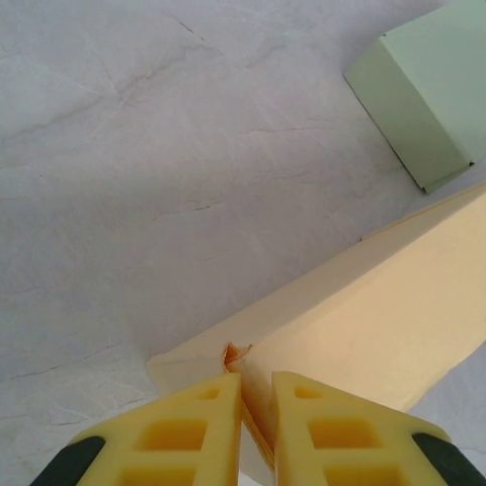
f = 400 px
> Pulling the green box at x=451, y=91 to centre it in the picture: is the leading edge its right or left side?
left
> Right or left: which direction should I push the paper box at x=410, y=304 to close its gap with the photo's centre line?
left
